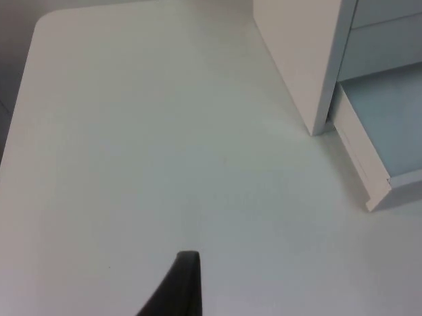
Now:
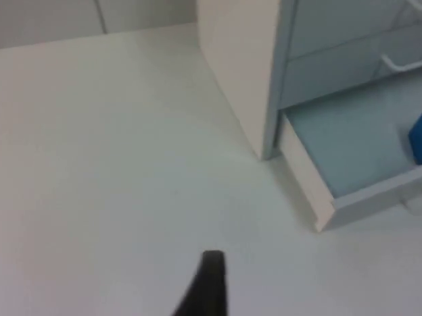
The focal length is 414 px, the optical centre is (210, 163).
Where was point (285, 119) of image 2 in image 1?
[342, 93]
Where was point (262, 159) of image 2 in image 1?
[314, 134]
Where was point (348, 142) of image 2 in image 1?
[407, 121]
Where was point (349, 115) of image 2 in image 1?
[410, 92]
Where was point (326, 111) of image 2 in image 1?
[386, 86]
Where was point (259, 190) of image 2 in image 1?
[308, 165]
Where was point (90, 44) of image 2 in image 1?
[143, 11]
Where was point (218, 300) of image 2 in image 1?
on the gripper
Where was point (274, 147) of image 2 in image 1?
[327, 122]
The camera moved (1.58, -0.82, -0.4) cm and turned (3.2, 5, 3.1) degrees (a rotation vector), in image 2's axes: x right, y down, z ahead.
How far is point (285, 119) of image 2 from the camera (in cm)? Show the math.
Match in image 1: (342, 93)
Lens distortion: small
Without the rotation = (342, 93) rotated by (-3.2, -5, -3.1) degrees = (299, 112)
Parallax in x = 299 - 285 = 14 px
Pixels from centre = 299 - 210 = 89 px
Depth = (focal length × move right - pixels from centre × move ahead) / parallax = (414 × 1.58 - 89 × (-0.4)) / 14 = (654.12 - (-35.6)) / 14 = 689.72 / 14 = 49.3 cm
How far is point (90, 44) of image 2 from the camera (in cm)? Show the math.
Match in image 1: (143, 11)
Lens distortion: small
Without the rotation = (143, 11) rotated by (-3.2, -5, -3.1) degrees = (99, 39)
Parallax in x = 99 - 90 = 9 px, too small to triangulate
Depth ≈ 72.6 cm
